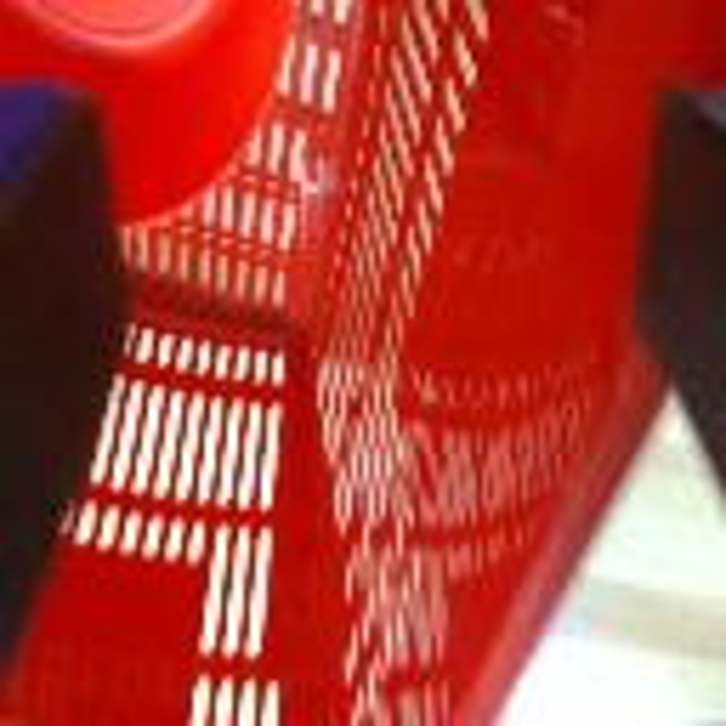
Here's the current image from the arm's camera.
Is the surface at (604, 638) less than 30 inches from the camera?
Yes
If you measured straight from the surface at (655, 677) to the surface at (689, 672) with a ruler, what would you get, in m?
0.020 meters
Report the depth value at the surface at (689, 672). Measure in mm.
About 377 millimeters.
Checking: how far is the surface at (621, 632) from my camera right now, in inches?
It's about 14.4 inches away.
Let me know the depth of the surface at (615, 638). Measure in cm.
The camera is 36.5 centimeters from the surface at (615, 638).
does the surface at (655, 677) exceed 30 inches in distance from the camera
No
